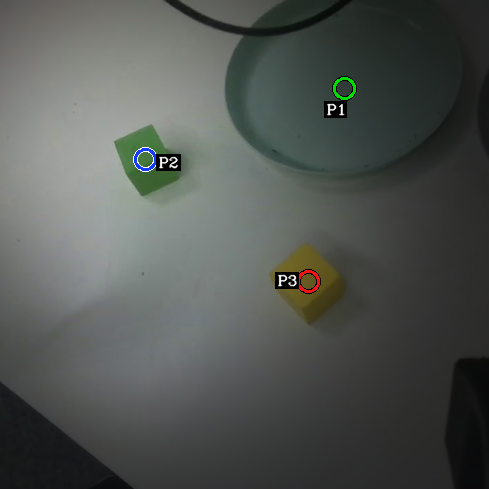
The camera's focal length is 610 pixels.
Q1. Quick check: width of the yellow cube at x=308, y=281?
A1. approx. 0.045 m

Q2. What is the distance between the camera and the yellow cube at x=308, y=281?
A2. approx. 0.409 m

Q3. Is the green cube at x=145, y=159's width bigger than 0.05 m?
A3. no

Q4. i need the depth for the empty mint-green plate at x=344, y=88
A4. approx. 0.505 m

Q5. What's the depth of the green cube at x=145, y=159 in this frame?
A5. approx. 0.475 m

